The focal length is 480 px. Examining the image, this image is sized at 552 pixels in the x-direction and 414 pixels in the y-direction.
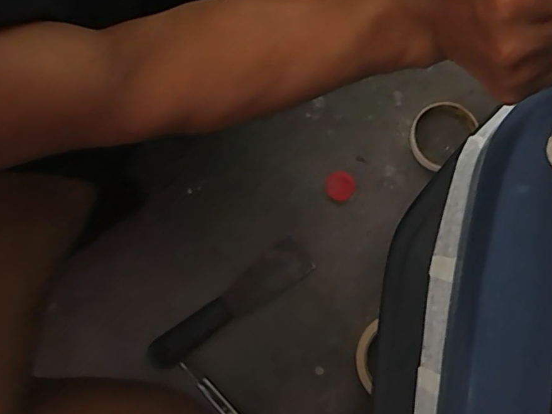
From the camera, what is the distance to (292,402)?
0.507 meters

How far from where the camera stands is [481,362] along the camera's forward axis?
0.283m

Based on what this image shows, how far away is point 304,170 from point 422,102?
0.167 metres

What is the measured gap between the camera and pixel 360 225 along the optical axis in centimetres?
54.3

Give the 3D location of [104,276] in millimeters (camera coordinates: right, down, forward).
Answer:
(-192, 78, 582)

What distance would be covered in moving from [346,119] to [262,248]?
18.5 cm

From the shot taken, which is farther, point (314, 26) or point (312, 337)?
point (312, 337)

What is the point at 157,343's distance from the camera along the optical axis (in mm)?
543

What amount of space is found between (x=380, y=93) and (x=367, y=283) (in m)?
0.231

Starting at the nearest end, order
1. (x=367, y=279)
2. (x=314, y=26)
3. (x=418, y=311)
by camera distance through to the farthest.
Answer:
(x=314, y=26) < (x=418, y=311) < (x=367, y=279)

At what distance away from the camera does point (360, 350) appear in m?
0.514

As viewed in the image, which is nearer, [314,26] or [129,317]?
[314,26]

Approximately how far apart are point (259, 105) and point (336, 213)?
26.3 cm

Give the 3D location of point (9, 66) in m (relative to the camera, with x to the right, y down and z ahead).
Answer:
(-0.137, -0.074, 0.266)

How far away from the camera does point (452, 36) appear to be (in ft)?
0.826

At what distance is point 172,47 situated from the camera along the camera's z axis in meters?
0.306

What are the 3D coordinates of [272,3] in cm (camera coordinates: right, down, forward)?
(-0.2, -12.8, 29.7)

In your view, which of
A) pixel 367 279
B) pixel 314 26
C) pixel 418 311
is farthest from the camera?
pixel 367 279

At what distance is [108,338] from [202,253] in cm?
13.7

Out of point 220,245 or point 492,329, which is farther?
point 220,245

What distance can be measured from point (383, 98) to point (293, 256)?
0.723 feet

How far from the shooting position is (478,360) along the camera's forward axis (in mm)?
285

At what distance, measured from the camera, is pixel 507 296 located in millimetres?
283
